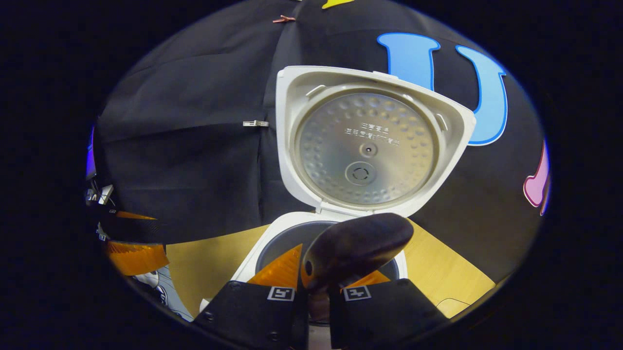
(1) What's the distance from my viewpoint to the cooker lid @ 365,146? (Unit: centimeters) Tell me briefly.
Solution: The distance from the camera to the cooker lid @ 365,146 is 16.8 cm.
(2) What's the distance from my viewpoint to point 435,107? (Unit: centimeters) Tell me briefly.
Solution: The distance from the camera to point 435,107 is 10.8 cm.
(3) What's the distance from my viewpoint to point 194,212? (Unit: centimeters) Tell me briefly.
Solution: The distance from the camera to point 194,212 is 52.2 cm.
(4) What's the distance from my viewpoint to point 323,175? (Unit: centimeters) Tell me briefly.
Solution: The distance from the camera to point 323,175 is 21.3 cm.
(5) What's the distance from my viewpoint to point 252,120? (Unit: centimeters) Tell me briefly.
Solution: The distance from the camera to point 252,120 is 58.2 cm.
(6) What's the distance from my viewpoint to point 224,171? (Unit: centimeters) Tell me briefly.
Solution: The distance from the camera to point 224,171 is 60.7 cm.
